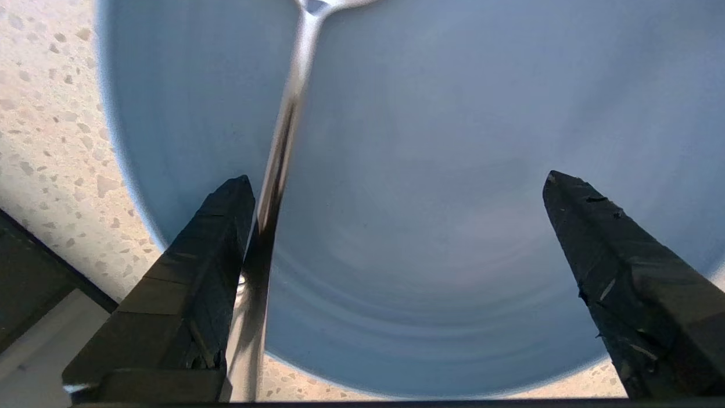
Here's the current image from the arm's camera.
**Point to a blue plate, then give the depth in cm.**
(433, 185), 14.6 centimetres

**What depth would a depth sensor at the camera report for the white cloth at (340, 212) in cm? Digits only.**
Not visible.

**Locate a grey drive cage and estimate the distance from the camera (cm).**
Grey drive cage not visible.

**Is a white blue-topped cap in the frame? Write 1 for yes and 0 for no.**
0

